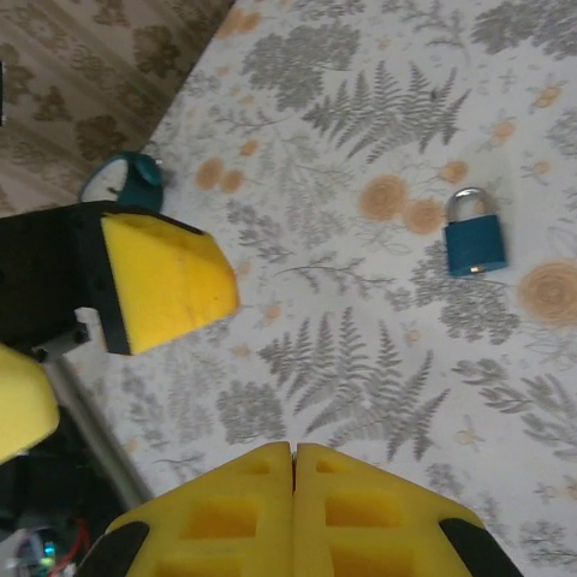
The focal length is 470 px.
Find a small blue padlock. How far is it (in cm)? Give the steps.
Pixel: (474, 239)
Edge pixels: (444, 235), (500, 226)
Apparent size = √((500 - 444)² + (235 - 226)²) = 57 px
True size ≈ 3.5 cm
Depth = focal length × true size / apparent size = 470 × 3.5 / 57 = 28.9 cm
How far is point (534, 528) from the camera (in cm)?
25.3
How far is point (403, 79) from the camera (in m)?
0.402
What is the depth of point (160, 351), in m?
0.466
